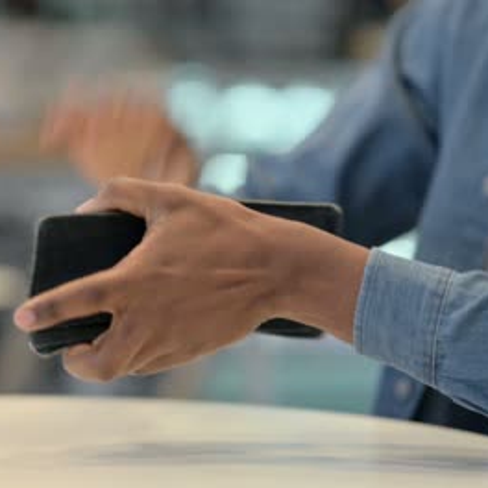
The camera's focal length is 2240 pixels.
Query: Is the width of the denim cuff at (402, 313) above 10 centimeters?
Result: No.
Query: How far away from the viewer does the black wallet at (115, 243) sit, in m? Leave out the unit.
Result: 1.312
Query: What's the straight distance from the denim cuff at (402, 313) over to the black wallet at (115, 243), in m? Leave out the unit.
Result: 0.174
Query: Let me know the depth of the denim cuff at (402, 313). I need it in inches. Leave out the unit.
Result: 51.9
